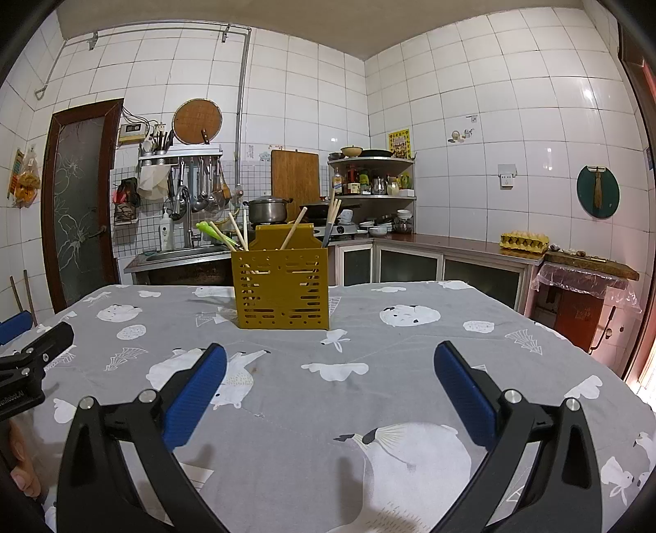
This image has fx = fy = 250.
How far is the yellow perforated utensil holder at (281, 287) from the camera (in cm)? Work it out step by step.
True span ≈ 15.0 cm
Edge pixels: (233, 278), (327, 276)
Span in pixels = sqrt((327 - 233)^2 + (278 - 276)^2) = 94 px
Depth = focal length * true span / span in pixels = 250 * 15.0 / 94 = 39.9 cm
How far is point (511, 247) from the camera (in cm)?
119.9
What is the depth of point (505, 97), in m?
1.158
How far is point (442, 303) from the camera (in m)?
0.483
